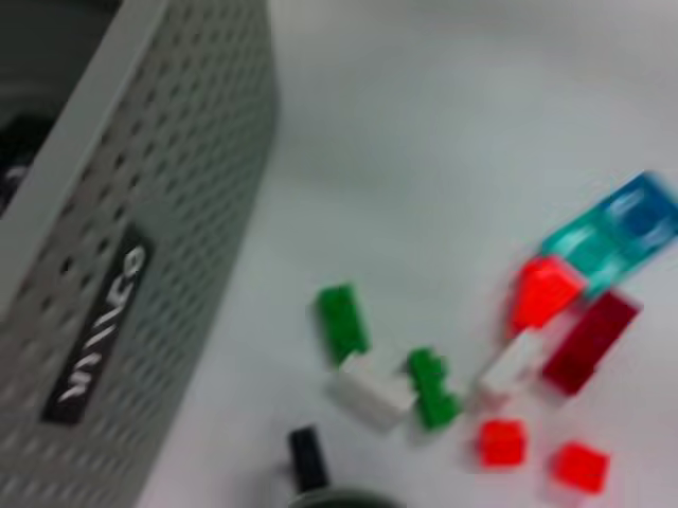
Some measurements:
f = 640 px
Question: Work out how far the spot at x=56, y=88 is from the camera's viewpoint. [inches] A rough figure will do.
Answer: About 13 inches

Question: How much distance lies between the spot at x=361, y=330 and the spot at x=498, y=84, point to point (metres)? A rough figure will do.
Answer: About 0.15 metres

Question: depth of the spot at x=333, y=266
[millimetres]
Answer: About 299 millimetres

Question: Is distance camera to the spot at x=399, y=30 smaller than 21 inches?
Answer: Yes

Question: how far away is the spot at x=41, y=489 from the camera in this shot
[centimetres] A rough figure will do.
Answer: About 17 centimetres

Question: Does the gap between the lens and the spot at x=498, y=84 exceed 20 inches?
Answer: No

